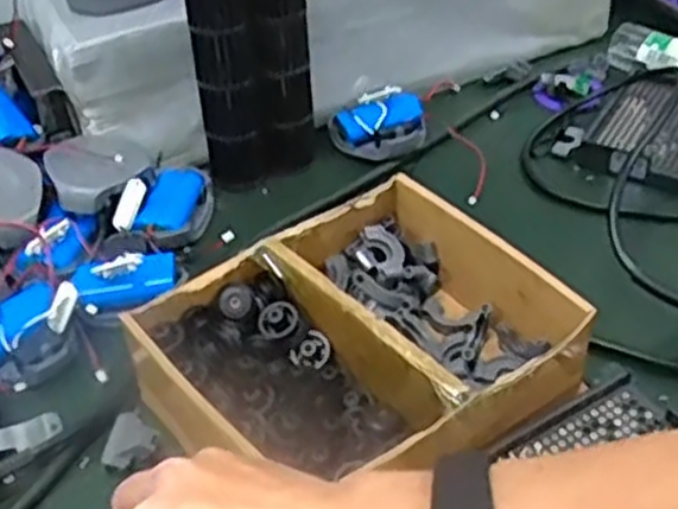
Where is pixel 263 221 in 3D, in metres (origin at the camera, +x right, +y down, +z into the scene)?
(-0.058, -0.025, 0.679)

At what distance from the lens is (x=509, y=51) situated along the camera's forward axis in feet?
2.734

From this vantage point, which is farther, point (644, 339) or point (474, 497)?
point (644, 339)

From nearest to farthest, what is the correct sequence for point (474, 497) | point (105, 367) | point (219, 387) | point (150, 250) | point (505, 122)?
point (474, 497)
point (219, 387)
point (105, 367)
point (150, 250)
point (505, 122)

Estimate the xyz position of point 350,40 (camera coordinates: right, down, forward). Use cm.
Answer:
(1.0, -17.3, 72.4)

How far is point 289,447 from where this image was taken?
48.0 cm

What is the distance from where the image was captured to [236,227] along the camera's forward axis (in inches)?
26.33

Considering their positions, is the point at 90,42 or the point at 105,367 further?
the point at 90,42

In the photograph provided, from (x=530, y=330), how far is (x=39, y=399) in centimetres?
29.5

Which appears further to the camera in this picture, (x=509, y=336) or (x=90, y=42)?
(x=90, y=42)

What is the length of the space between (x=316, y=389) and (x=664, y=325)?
22.2 centimetres

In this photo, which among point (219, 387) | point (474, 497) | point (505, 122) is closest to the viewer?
point (474, 497)

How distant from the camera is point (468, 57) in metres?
0.818

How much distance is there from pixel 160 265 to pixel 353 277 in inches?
5.19

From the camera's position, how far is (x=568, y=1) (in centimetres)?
83.7

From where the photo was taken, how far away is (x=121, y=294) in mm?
580

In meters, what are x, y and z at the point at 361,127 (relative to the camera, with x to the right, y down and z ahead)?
(0.018, -0.101, 0.715)

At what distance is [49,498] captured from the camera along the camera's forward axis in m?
0.485

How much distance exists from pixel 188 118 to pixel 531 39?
1.139 feet

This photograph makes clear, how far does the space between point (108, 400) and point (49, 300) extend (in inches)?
3.37

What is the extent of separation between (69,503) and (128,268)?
0.156 m

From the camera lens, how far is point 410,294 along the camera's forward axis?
22.04 inches

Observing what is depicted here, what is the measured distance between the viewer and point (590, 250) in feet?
1.998
